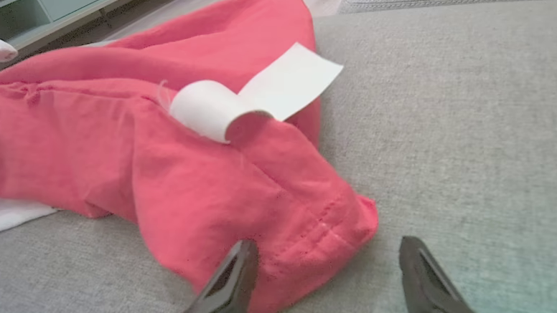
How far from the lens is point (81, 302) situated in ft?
0.441

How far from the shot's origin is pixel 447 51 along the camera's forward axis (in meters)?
0.205

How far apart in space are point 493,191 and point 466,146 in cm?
2.7

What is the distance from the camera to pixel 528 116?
0.459 feet

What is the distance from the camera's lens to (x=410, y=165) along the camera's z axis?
13.6 centimetres

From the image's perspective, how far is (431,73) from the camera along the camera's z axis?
7.41 inches

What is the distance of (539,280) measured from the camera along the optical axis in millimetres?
87

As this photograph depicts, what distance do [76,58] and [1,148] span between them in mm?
57

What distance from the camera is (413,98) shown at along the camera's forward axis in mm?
173

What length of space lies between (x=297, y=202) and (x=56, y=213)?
0.138 meters

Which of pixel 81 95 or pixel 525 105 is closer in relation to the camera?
pixel 525 105

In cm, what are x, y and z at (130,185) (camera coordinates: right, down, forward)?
(-5.5, 1.1, 13.9)

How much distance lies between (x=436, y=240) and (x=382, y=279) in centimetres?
2.3

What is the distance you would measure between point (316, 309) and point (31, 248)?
14.1cm

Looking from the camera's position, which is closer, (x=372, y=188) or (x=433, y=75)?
(x=372, y=188)

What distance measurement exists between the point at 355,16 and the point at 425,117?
0.187 m

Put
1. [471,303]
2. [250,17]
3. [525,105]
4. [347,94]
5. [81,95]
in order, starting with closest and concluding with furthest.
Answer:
[471,303] < [525,105] < [81,95] < [347,94] < [250,17]

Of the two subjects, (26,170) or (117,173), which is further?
(26,170)

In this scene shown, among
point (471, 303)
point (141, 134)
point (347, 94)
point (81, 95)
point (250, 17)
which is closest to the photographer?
point (471, 303)

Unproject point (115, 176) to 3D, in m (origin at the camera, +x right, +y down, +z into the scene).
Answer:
(-0.062, 0.008, 0.143)

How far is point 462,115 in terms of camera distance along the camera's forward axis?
0.152 metres

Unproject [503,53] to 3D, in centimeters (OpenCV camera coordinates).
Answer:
(12.1, -5.6, 18.8)

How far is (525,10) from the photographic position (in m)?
0.241
